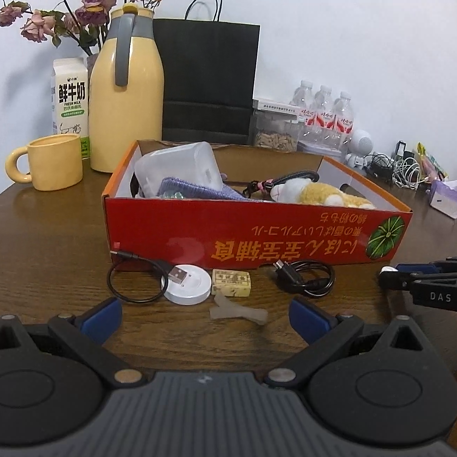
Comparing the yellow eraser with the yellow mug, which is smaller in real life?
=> The yellow eraser.
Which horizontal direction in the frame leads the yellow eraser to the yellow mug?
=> Left.
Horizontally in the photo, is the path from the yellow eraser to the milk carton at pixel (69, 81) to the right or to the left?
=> Left.
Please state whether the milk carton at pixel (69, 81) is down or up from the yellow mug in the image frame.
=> Up.
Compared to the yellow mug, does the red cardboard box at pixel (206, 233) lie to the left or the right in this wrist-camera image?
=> Right.
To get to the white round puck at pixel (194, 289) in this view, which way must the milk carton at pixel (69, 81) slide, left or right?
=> Right.
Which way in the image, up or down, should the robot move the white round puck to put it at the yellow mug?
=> Up.
